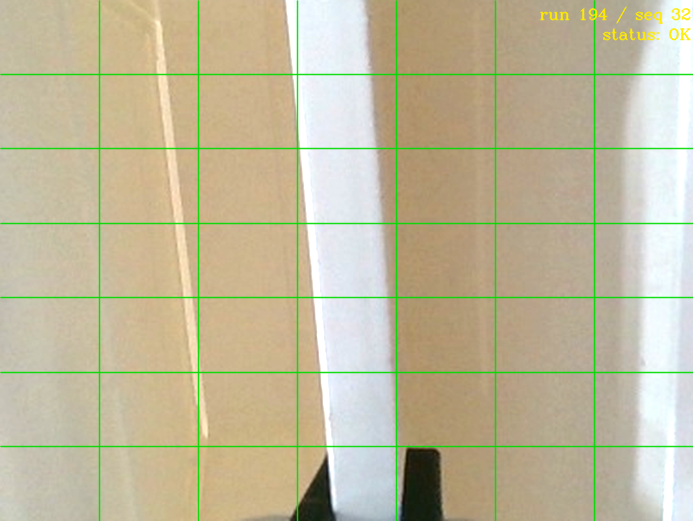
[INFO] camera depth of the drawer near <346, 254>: 11.7 centimeters
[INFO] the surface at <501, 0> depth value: 20.8 centimeters
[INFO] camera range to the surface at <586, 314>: 17.3 centimeters
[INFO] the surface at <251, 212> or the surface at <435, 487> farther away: The surface at <251, 212>
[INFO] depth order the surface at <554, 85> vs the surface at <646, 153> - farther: The surface at <554, 85>
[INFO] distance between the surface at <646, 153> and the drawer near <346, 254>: 6.4 centimeters
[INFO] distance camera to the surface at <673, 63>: 12.3 centimeters
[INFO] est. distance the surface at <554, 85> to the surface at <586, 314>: 5.8 centimeters
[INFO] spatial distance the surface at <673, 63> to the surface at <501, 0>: 9.5 centimeters
